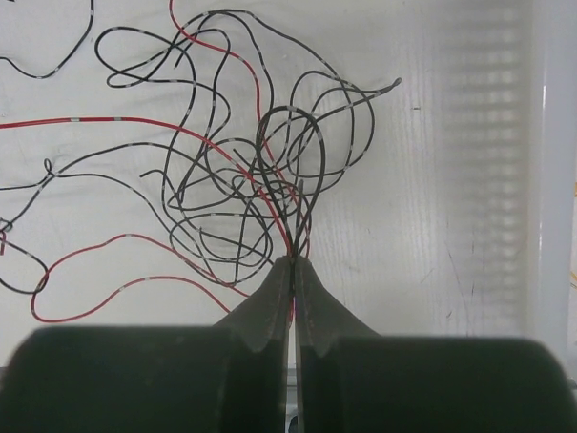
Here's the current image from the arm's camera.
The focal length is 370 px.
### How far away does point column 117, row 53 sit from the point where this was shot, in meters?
0.255

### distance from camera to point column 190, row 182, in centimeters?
27.1

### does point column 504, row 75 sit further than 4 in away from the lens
yep

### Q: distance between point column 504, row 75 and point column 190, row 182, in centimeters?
21.2

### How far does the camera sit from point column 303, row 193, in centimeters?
25.5

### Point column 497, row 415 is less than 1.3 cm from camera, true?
nope

